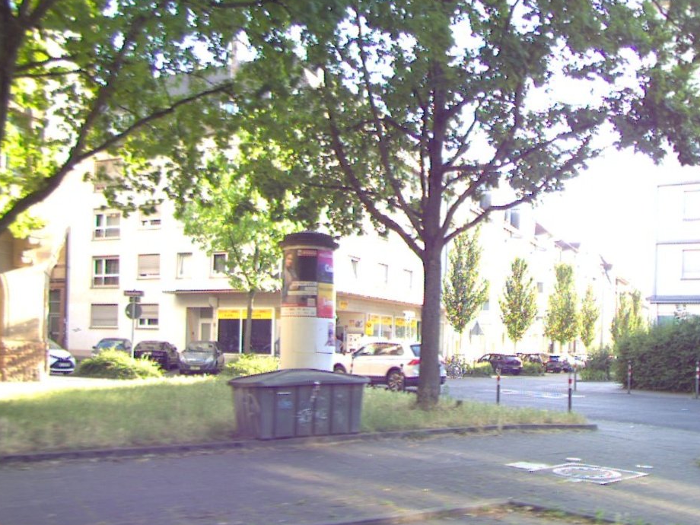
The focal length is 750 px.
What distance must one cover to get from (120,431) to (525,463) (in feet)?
16.3

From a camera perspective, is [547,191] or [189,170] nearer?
[547,191]

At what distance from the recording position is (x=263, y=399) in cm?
949

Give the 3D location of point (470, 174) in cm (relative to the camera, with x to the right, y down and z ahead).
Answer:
(207, -143, 1293)

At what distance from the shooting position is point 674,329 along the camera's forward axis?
80.6 feet

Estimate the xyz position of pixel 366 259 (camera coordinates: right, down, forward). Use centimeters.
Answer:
(96, -11, 4339)

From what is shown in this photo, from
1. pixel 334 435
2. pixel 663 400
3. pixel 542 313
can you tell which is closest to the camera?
pixel 334 435

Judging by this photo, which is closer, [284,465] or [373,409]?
[284,465]

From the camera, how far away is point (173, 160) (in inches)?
610

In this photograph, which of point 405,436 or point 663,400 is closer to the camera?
point 405,436

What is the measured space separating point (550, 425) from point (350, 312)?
31.5 m

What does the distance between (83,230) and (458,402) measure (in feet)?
124

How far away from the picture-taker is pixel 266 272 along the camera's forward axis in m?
34.3

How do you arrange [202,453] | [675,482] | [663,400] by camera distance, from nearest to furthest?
[675,482] → [202,453] → [663,400]

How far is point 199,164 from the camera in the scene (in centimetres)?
1572

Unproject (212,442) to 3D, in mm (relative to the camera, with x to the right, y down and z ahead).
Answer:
(-1686, 2119, 9103)

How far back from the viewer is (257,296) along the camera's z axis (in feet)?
130

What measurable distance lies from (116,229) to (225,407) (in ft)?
114

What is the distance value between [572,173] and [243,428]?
9106 millimetres

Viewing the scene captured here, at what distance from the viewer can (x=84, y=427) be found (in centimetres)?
977

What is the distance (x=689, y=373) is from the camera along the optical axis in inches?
938

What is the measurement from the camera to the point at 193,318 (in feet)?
140

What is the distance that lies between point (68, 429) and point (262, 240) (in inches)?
988
